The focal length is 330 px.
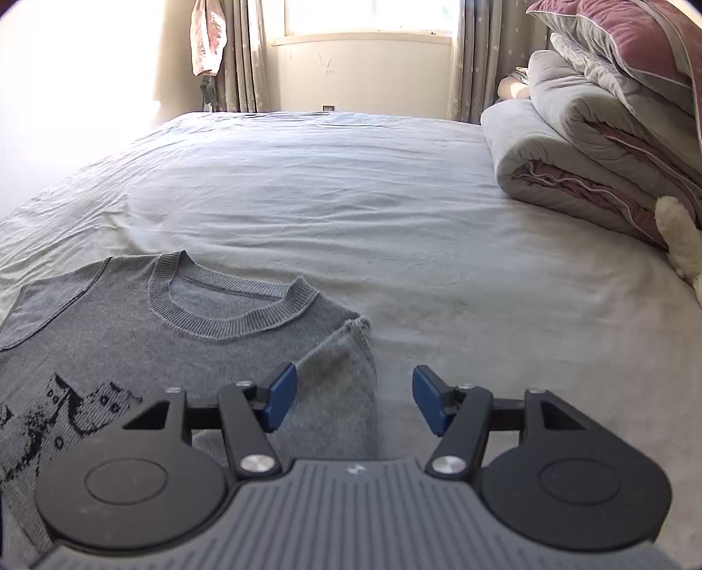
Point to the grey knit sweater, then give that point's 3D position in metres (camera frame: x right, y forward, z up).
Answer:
[145, 333], at (-0.186, 0.248, -0.037)

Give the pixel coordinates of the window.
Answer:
(373,17)

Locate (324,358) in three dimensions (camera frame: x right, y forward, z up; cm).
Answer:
(-2.1, 22.4, -4.6)

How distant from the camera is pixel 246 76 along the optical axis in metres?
1.893

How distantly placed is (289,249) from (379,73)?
2.091 meters

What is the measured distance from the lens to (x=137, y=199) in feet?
1.671

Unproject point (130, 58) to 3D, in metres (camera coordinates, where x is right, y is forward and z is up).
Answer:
(-1.419, 1.294, 1.479)

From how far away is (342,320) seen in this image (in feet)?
0.874

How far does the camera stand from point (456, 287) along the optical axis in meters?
0.306

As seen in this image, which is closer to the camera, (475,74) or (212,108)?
(475,74)

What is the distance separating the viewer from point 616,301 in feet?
0.928

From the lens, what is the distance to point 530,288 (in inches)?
12.02

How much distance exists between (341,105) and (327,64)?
0.334 metres

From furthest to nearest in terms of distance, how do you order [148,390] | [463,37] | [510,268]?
[463,37], [510,268], [148,390]

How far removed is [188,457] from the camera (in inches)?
2.11

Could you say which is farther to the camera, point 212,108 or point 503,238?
point 212,108

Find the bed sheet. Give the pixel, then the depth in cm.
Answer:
(395, 210), 44.2 cm

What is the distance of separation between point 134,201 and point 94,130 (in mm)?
1559

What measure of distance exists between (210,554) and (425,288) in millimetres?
288

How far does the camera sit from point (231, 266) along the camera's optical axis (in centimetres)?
33.2
